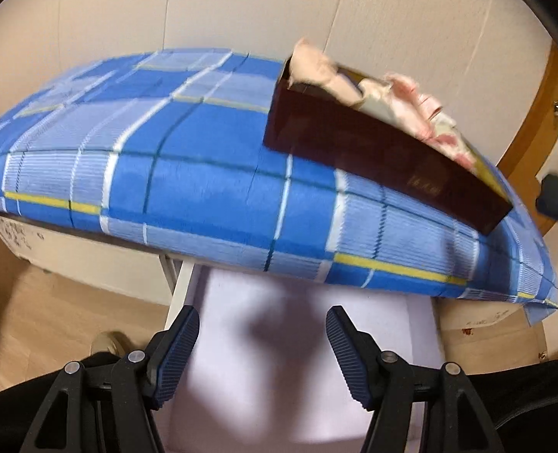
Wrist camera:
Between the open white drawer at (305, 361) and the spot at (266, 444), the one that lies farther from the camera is the open white drawer at (305, 361).
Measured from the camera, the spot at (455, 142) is 17 centimetres away.
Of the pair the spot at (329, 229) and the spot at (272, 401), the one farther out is the spot at (272, 401).
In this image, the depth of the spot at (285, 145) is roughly 17 centimetres.
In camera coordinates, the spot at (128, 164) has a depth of 14 centimetres.
